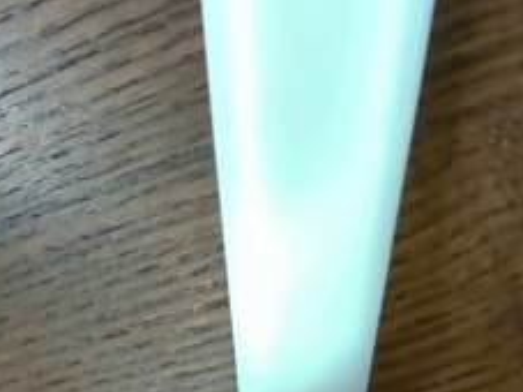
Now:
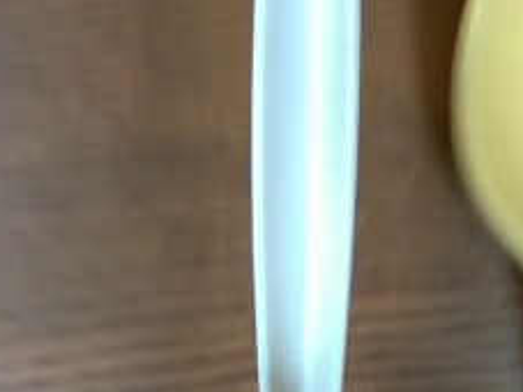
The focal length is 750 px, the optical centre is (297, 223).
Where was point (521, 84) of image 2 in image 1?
out of view
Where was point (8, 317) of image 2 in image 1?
out of view
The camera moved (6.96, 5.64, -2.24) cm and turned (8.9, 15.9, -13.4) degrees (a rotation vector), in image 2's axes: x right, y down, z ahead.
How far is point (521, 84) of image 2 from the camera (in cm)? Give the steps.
Match in image 1: out of view, so can't triangulate
Depth by eye ≈ 9.8 cm
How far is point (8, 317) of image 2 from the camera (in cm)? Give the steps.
Match in image 1: out of view, so can't triangulate
Depth by eye ≈ 11.9 cm
